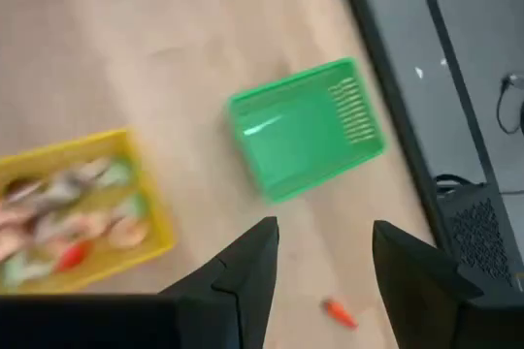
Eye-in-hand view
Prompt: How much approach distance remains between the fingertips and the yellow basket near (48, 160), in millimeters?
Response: About 148 mm along the axis.

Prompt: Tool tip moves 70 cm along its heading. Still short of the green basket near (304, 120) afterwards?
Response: No

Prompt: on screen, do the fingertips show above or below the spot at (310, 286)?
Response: In the picture, the fingertips are above the spot at (310, 286).

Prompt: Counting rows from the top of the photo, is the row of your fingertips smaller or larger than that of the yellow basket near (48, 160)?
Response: The row number is larger for the fingertips.

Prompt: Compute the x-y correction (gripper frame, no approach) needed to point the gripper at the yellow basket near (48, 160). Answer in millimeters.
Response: Shift 217 mm to the left and 21 mm down.

